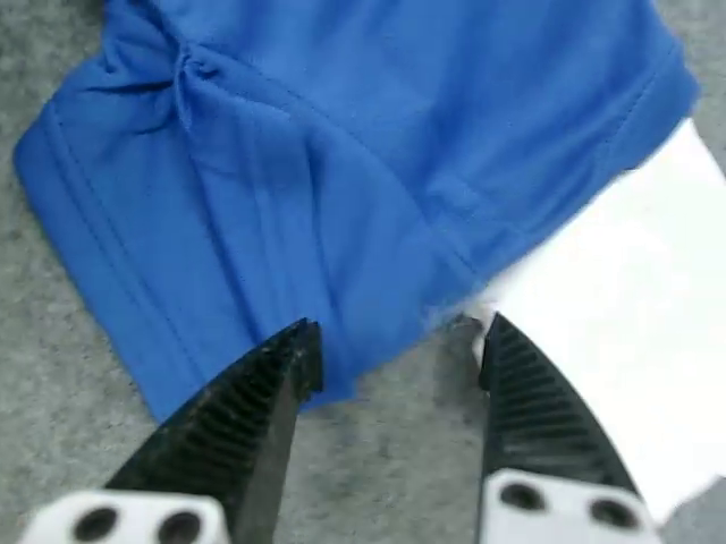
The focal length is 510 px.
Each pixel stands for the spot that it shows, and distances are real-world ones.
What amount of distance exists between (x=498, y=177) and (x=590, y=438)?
0.116 meters

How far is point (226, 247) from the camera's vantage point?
6.55 inches

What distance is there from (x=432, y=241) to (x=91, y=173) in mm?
111

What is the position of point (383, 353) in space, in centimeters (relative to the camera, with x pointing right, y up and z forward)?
(1.0, -3.2, 18.6)

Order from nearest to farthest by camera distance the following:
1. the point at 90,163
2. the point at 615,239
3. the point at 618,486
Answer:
the point at 618,486
the point at 90,163
the point at 615,239

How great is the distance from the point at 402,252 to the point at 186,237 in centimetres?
7.2

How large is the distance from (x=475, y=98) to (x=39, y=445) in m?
0.185

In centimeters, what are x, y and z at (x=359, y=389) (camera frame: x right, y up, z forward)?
(0.1, -4.7, 19.7)

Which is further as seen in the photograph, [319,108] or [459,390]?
[459,390]

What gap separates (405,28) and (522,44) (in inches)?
1.70

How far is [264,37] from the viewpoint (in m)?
0.159

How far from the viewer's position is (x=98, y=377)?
0.164 m

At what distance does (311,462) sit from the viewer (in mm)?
194

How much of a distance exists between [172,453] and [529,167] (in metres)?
0.150

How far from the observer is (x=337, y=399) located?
0.190 metres

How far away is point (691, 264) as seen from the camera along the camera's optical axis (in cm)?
22.8

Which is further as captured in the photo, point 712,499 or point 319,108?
point 712,499

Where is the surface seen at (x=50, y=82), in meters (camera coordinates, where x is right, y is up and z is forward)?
(-0.088, 0.053, 0.149)

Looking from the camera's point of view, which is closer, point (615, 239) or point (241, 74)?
point (241, 74)

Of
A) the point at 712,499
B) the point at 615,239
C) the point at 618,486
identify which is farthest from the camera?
the point at 712,499

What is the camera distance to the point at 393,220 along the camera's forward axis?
0.579 ft

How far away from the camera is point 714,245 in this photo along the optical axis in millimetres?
230

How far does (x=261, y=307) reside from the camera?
6.74 inches
